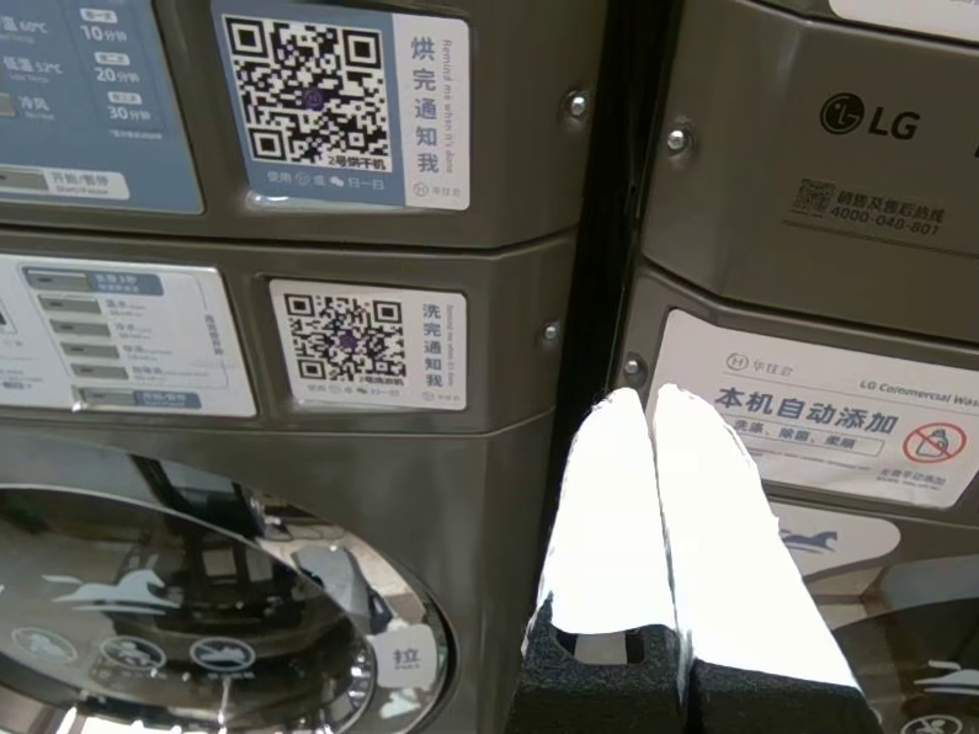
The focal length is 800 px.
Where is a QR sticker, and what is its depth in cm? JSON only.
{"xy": [303, 63], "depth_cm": 32.8}
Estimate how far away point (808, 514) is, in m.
0.504
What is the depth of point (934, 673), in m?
0.687
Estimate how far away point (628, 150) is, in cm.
39.3
